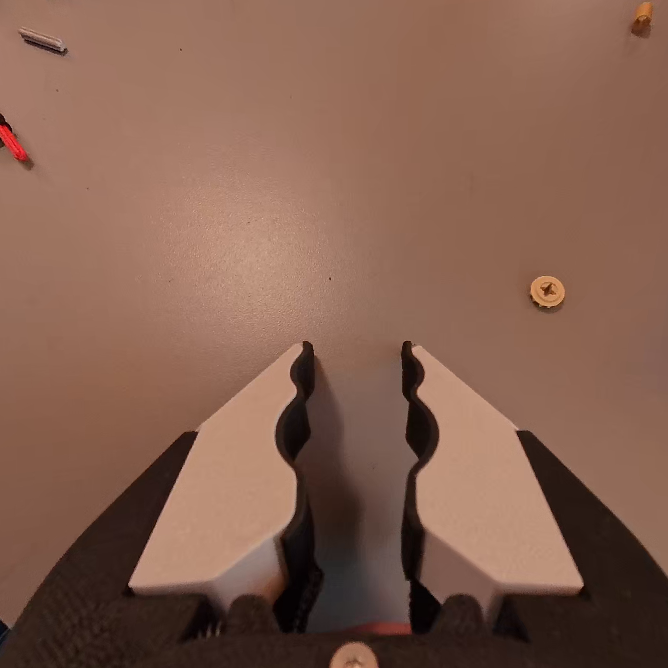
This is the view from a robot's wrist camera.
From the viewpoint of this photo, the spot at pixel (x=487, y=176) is 18.2 cm away.
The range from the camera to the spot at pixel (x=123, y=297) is 17.3 cm.
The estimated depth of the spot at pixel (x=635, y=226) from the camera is 16.7 cm.
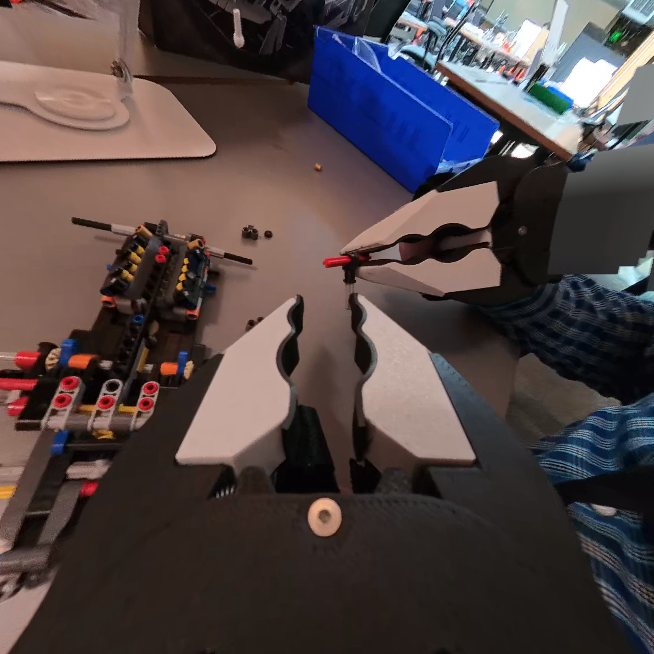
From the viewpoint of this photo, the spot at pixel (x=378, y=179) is 44.2 cm away.
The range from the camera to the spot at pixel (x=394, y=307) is 28.7 cm.
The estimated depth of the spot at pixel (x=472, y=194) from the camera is 16.3 cm.
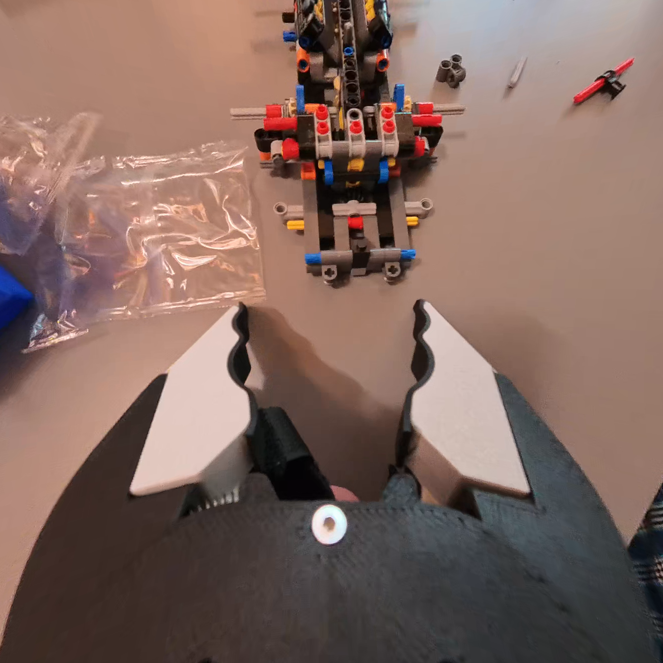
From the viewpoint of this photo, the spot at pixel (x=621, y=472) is 13.2 cm away.
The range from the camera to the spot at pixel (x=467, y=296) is 15.2 cm.
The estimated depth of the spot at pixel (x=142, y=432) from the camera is 6.9 cm.
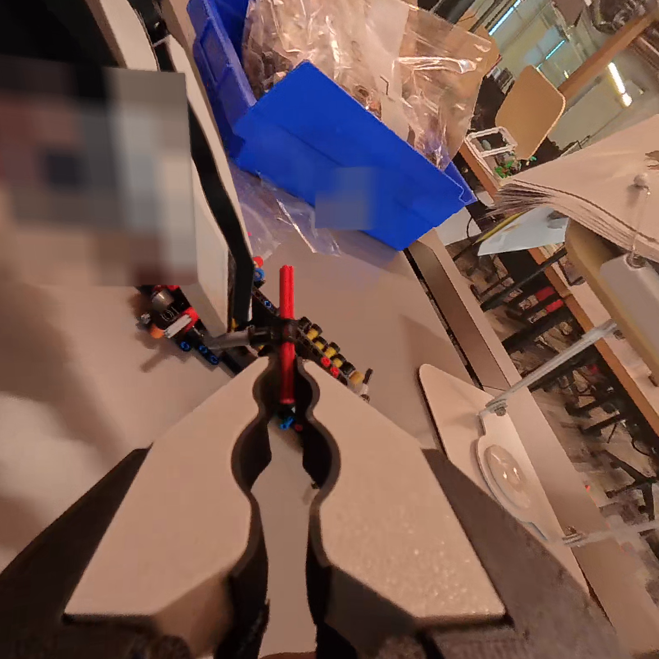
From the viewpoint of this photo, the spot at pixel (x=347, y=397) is 11.1 cm away.
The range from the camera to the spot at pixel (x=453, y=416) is 43.0 cm.
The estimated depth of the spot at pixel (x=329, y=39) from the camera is 46.0 cm.
